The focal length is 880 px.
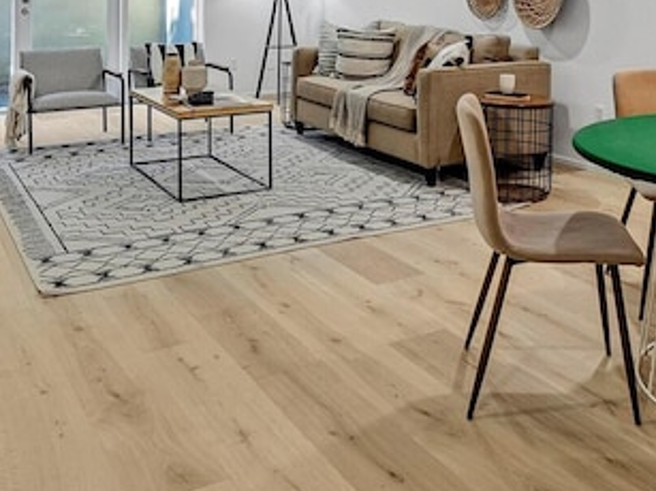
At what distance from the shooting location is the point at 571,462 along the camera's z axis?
7.56 feet

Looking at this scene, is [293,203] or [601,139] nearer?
[601,139]

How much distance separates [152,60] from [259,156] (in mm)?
1126

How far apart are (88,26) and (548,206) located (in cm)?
513

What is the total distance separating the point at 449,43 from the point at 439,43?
0.12 meters

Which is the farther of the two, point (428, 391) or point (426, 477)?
point (428, 391)

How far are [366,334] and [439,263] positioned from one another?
2.88ft

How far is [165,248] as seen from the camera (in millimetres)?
4090

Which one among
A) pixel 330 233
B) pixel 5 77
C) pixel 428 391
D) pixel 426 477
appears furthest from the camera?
pixel 5 77

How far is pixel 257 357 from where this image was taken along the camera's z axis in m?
2.96

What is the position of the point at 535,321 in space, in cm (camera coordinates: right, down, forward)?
(77, 28, 324)

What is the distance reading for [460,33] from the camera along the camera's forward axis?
641 cm

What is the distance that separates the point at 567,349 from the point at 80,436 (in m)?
1.58

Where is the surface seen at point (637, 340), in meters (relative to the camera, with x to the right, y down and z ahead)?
(1.09, 0.33, 3.07)

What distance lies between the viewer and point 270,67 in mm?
9110

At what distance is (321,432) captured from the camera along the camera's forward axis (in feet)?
8.10

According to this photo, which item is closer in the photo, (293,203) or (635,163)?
(635,163)

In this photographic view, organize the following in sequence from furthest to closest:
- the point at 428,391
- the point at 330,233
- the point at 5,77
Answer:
the point at 5,77 → the point at 330,233 → the point at 428,391

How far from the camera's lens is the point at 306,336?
3.13m

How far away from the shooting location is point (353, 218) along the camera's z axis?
4586 mm

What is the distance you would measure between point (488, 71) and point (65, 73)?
3.21 m

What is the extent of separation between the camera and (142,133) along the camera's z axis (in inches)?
271

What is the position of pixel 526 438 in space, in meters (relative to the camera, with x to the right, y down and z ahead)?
(0.54, 0.52, 2.42)
